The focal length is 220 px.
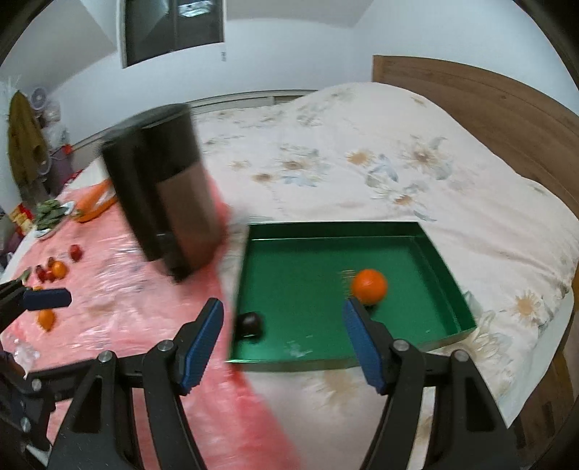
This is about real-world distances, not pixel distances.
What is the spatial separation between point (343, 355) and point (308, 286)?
0.344ft

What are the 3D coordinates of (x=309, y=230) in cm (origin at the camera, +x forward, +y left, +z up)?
(35.5, -4.3, 2.0)

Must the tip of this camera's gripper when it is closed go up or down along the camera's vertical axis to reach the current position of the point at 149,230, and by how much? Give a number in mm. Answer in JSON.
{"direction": "up", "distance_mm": 49}

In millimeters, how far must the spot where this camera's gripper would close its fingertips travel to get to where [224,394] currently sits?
131

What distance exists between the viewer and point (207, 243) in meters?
0.329

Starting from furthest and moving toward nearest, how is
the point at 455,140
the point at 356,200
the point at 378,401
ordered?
the point at 455,140, the point at 356,200, the point at 378,401

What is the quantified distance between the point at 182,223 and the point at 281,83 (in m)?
1.880

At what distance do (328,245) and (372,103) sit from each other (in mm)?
671

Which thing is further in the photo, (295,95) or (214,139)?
(295,95)

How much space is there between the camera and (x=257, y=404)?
16.5 centimetres

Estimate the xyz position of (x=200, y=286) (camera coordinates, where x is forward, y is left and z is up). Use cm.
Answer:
(29.4, 11.6, -6.2)

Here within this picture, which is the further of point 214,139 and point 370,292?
point 214,139

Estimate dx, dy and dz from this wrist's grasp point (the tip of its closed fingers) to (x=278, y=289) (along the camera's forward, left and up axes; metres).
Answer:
(0.161, 0.007, -0.026)

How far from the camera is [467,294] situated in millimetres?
246

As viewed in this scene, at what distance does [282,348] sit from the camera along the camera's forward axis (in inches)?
8.96

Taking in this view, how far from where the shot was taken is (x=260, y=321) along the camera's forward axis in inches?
9.19

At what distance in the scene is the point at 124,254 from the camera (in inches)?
13.35

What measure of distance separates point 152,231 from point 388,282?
0.310 meters

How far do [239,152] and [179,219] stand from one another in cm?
45.9

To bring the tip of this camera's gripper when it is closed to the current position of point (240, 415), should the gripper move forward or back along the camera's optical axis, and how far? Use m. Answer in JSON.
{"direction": "forward", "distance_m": 0.025}

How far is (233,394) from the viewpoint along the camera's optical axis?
173 mm

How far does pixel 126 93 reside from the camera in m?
1.261

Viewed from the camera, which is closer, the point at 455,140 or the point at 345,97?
the point at 455,140

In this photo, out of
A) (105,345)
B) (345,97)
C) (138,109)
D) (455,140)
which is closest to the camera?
(105,345)

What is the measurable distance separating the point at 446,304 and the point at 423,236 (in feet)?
0.415

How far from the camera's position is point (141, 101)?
1375 millimetres

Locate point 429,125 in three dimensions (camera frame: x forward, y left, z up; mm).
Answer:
(539, -479, 385)
